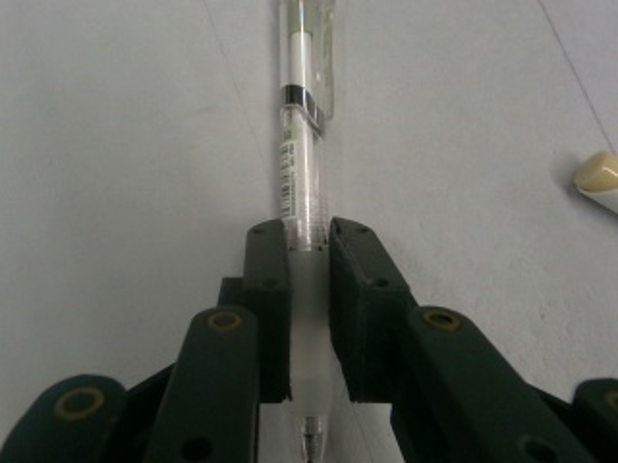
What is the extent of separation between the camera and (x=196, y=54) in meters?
0.12

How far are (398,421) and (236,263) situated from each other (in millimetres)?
57

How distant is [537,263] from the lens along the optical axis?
118 mm

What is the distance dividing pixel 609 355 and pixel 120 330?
12.8 cm

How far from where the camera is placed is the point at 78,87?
0.11 m

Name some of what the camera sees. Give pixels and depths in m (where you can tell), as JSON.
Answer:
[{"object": "black band", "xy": [298, 97]}, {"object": "cream end cap", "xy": [605, 172], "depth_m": 0.111}]

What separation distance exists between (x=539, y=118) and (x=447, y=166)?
0.03 m

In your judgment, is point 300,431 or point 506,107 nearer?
point 300,431

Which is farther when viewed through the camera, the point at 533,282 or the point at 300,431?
the point at 533,282

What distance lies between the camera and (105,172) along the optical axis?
111 mm

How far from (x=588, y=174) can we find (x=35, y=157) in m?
0.15

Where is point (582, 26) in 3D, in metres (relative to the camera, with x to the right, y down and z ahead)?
(0.078, -0.059, 0.128)

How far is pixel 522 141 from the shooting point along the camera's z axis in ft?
0.40

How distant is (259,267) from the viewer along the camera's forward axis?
0.257 ft

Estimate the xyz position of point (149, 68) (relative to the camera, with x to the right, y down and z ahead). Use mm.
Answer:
(-46, -47, 116)

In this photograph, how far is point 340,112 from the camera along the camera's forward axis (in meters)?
0.12

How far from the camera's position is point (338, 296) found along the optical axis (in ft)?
0.28
